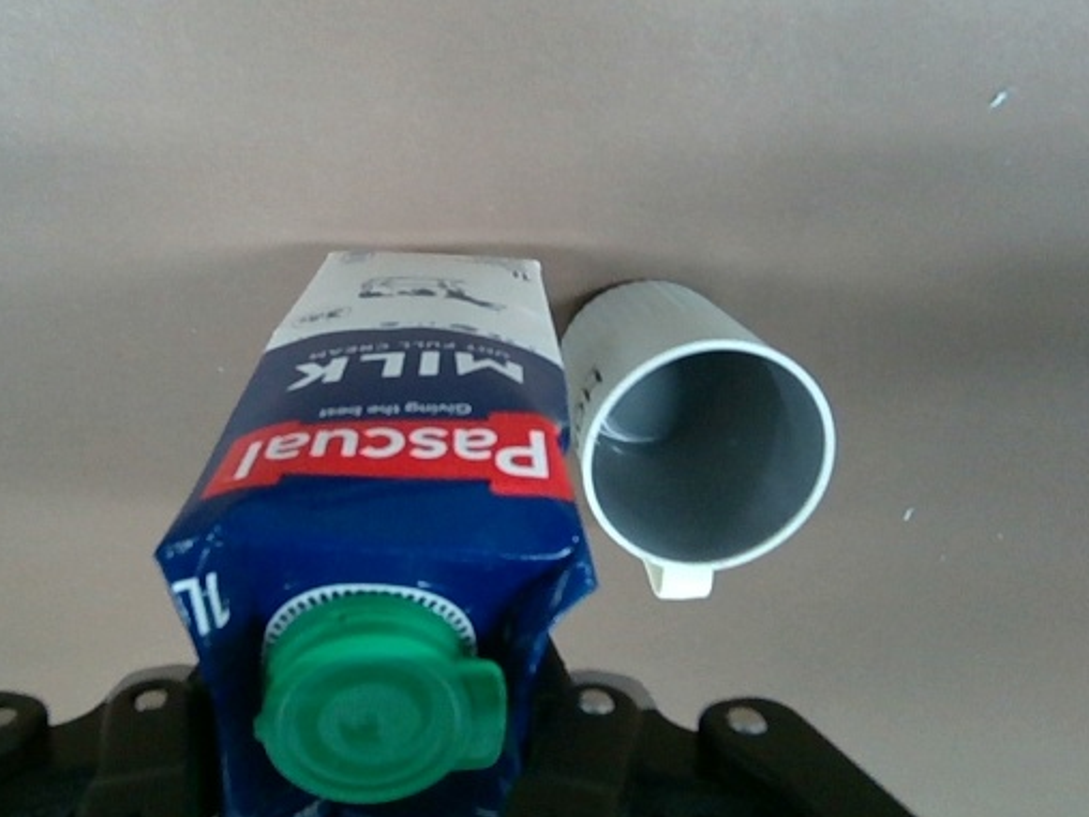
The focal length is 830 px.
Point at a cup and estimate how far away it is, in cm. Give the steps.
Pixel: (706, 451)
Opposite edges: (587, 305), (781, 543)
Size in pixels = sqrt((781 - 587)**2 + (543 - 305)**2) = 307 px
Real size ~ 11.6 cm
Distance from the camera = focal length * real size / size in pixels = 830 * 11.6 / 307 = 31.4 cm
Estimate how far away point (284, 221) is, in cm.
34.4
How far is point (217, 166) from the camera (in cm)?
33.8
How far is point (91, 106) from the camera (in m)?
0.331
